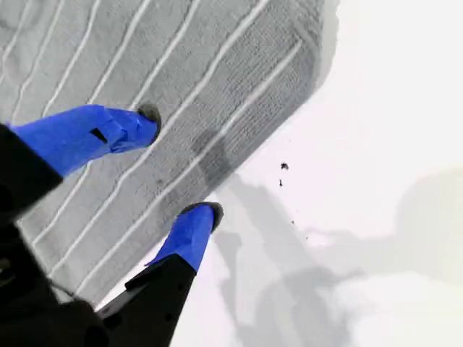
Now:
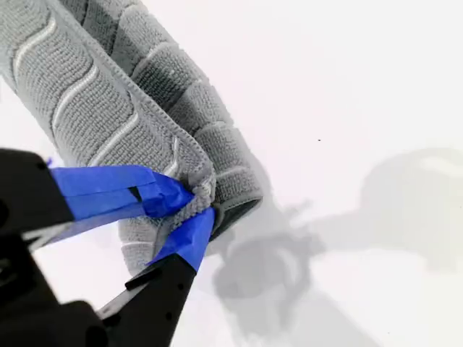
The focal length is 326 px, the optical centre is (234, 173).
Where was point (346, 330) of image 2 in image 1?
out of view
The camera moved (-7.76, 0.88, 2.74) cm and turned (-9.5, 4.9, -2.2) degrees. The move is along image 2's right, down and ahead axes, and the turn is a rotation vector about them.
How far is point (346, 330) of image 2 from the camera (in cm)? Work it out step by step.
In image 1: out of view, so can't triangulate
Depth ≈ 17.9 cm
